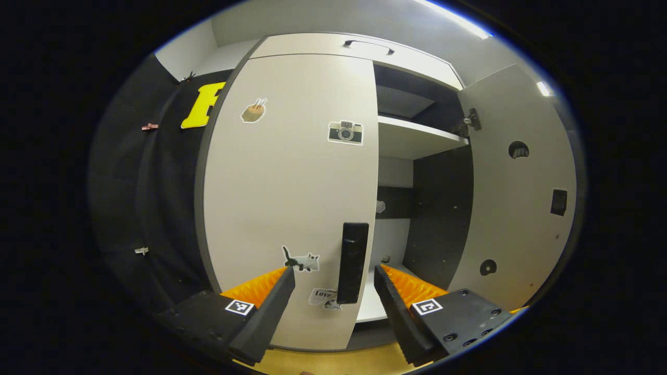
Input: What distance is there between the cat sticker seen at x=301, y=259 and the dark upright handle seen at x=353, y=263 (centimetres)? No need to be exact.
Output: 8 cm
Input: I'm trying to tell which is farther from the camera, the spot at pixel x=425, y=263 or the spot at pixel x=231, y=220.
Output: The spot at pixel x=425, y=263
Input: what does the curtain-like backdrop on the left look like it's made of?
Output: it looks like it's made of dark fabric.
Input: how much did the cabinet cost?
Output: can't tell from the photo
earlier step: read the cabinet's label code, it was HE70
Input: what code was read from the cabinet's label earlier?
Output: HE70
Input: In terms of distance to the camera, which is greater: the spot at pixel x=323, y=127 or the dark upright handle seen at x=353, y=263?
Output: The spot at pixel x=323, y=127
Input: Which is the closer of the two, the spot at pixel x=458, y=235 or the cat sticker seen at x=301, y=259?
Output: The cat sticker seen at x=301, y=259
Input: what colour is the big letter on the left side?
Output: the big letter is yellow.
